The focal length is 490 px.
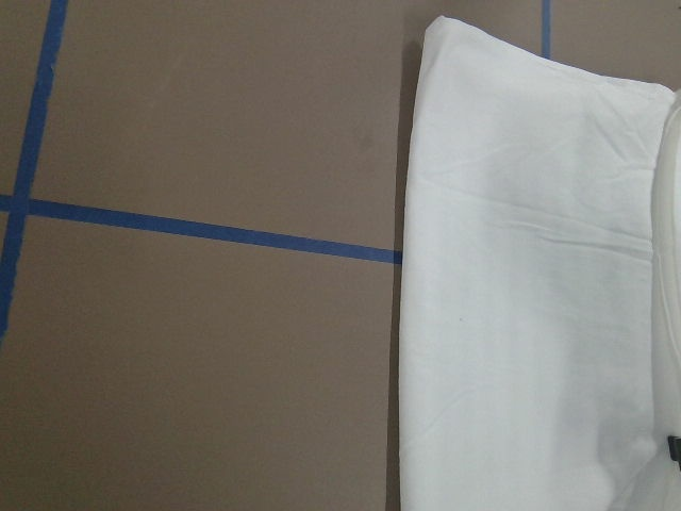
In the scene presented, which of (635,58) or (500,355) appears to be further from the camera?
(635,58)

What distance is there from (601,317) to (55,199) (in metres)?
0.438

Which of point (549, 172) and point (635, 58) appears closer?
point (549, 172)

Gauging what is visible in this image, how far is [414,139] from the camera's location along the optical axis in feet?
1.308

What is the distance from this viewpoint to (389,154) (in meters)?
0.391

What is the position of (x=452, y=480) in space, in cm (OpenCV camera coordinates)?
(8.3, 16.6, 36.9)

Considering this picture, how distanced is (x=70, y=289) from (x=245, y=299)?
0.350 ft

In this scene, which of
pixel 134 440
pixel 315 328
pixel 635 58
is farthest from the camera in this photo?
pixel 635 58

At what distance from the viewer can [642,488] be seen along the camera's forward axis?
16.79 inches

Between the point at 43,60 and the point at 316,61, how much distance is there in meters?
0.185

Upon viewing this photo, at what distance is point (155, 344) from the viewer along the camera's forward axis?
0.316 metres

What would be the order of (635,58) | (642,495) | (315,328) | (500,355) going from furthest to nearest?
(635,58) → (642,495) → (500,355) → (315,328)

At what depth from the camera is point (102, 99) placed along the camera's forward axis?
32.3 cm

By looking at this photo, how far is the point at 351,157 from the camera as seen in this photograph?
37.9cm

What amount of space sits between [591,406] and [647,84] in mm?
323

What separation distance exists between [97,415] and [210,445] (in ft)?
0.233

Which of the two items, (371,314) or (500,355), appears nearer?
(371,314)

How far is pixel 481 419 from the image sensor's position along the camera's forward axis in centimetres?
38.4

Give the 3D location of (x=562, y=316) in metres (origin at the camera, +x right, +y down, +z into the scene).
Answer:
(0.190, 0.050, 0.425)

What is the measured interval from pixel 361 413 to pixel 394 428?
0.029 m

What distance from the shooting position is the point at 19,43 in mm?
310

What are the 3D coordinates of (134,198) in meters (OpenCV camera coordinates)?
(-0.134, -0.039, 0.322)

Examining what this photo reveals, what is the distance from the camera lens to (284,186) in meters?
0.358
